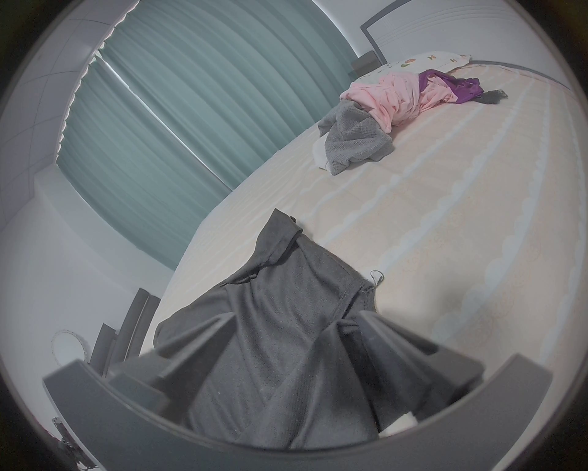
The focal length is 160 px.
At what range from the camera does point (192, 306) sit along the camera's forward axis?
1.024 feet

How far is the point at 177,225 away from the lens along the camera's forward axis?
5.211 ft

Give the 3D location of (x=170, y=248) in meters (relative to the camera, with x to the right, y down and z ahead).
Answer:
(-1.622, 0.172, 1.768)

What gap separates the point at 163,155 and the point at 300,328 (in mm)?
1781

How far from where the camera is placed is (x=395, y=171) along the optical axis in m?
0.192

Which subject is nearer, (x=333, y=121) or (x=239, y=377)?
(x=239, y=377)

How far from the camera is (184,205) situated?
1462mm

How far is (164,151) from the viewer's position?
1.105m

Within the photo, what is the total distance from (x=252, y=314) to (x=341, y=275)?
0.411 ft

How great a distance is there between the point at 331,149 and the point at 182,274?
2.416 feet

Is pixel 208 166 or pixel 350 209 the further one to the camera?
pixel 208 166

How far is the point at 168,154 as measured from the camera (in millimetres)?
1134

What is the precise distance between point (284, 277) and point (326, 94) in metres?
1.566

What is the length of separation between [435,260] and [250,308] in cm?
21.2

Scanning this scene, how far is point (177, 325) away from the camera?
0.298 m

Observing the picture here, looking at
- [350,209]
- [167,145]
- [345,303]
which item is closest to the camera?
[345,303]

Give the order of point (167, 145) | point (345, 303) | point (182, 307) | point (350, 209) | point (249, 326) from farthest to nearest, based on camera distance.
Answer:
point (167, 145) > point (182, 307) > point (350, 209) > point (249, 326) > point (345, 303)

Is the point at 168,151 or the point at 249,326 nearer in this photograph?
the point at 249,326

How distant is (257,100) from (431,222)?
146.8cm

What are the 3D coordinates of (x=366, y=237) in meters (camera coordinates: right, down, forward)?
(0.079, 0.002, 0.164)

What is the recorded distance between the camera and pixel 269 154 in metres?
1.304

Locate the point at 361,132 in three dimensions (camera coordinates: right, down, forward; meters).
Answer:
(0.122, -0.185, 0.242)

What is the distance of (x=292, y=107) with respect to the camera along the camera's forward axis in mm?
1094
